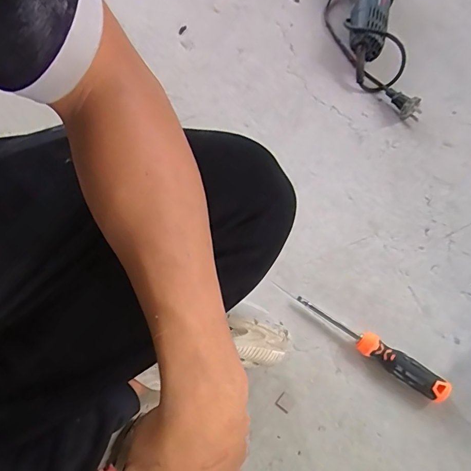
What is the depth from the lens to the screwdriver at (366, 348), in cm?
48.4
